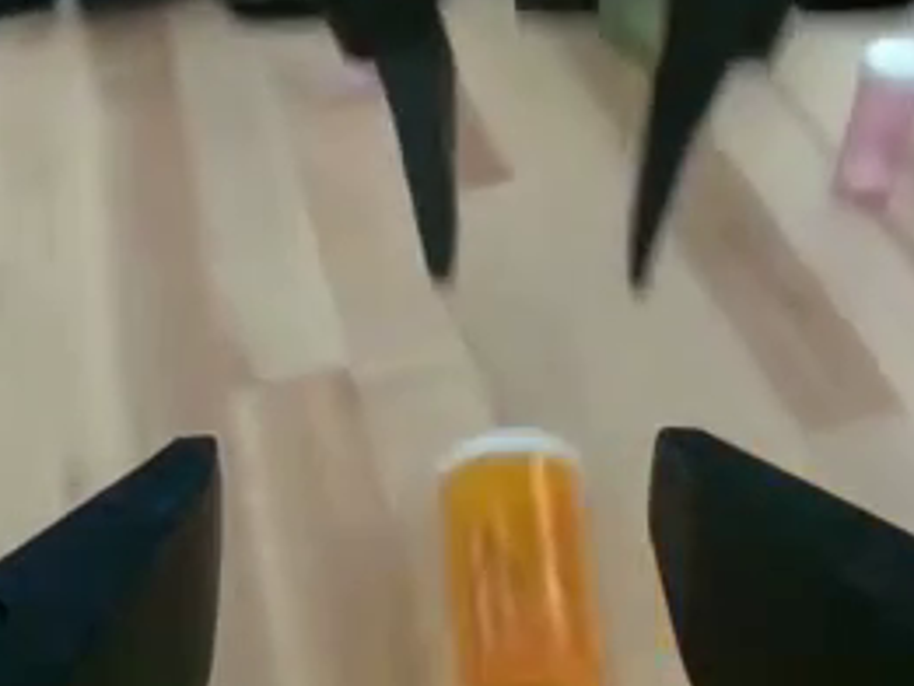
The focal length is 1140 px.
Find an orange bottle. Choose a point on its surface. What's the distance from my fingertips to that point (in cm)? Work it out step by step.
Where the fingertips would meet: pixel (435, 485), depth ≈ 11.0 cm
Orange bottle: pixel (516, 568), depth ≈ 30.9 cm
Ahead = object depth - fingertip depth = 30.9 - 11.0 = 19.9 cm
Right of the fingertips ≈ 4.1 cm
Down from the fingertips ≈ 5.8 cm
Straight-line distance = √(ahead² + right² + down²) = √(19.9² + 4.1² + 5.8²) = 21.1 cm
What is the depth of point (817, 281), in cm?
42.3
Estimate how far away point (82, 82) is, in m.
0.565
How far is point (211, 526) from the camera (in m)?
0.095
